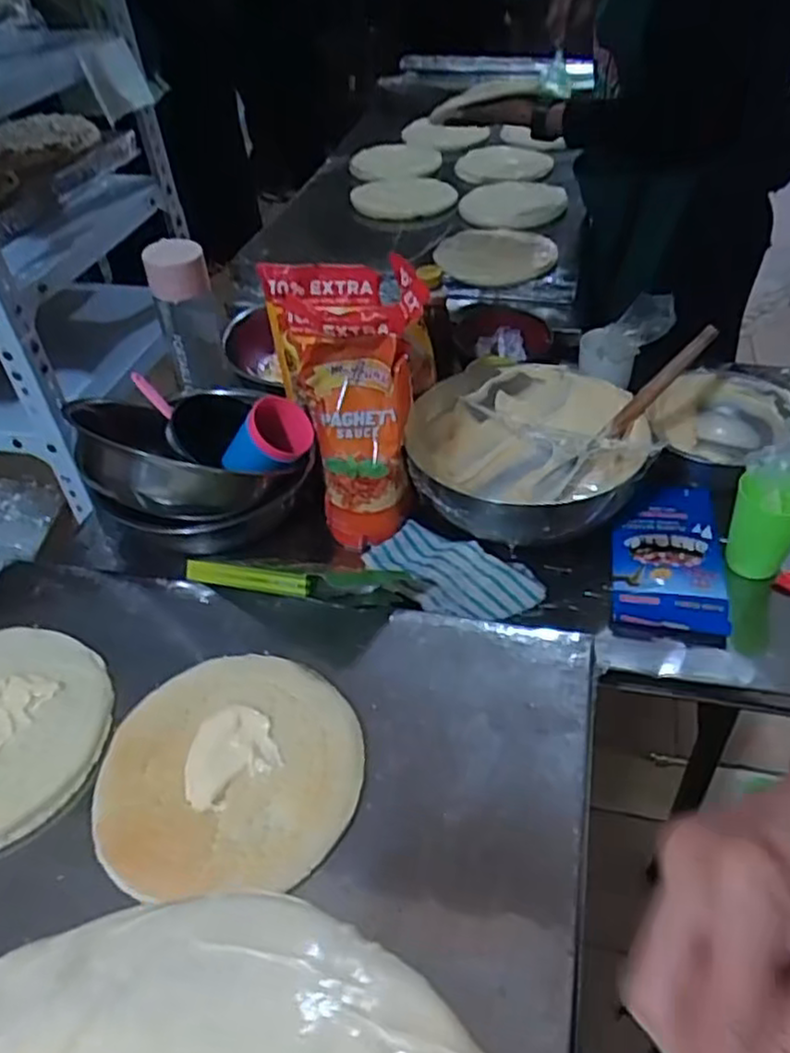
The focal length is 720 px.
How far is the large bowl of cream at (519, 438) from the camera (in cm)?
84.1
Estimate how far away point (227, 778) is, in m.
0.549
